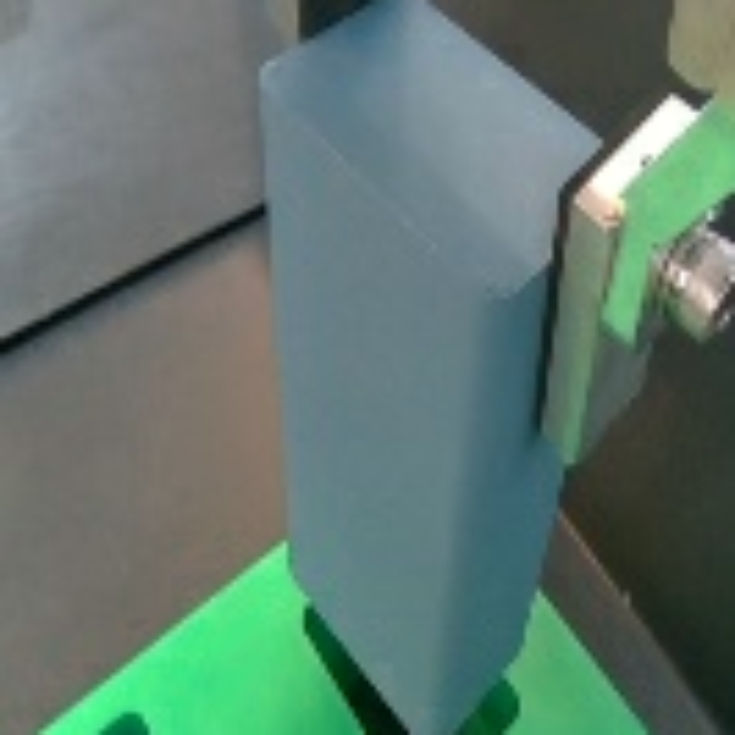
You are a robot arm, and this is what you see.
The z-distance from the camera to pixel (500, 721) is 9in.
Relative to the camera, pixel (411, 174) sits at a depth of 5in.
From the viewpoint, pixel (85, 240) is farther than pixel (571, 566) by approximately 3in.
The straight-line distance between pixel (41, 8) and pixel (350, 96) is 11in.
Out of pixel (688, 560) and pixel (350, 96), closest to the camera is pixel (350, 96).
The Euclidean distance from pixel (411, 174) to pixel (571, 566) measures 7in.
The camera sees pixel (41, 8) at a depth of 14in.
